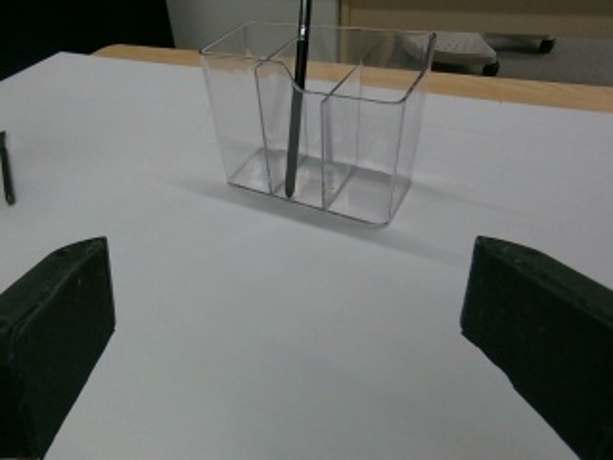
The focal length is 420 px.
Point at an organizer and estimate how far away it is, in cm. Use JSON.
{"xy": [340, 183], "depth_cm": 26.1}
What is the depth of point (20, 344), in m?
0.061
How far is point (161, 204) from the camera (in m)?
0.316
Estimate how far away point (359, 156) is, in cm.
24.0
